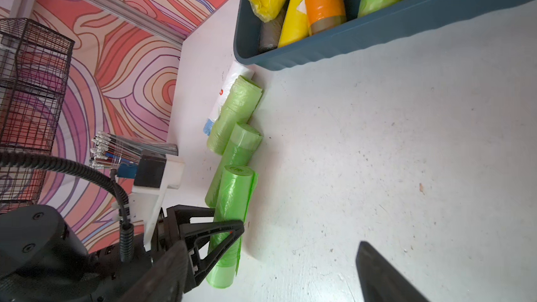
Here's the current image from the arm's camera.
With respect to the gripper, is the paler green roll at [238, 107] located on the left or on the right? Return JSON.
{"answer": "left"}
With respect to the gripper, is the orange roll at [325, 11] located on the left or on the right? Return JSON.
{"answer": "right"}
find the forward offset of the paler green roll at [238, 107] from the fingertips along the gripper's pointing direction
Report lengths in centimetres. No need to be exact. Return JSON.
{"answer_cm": 28}
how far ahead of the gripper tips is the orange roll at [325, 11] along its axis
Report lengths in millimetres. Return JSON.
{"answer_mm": 217}
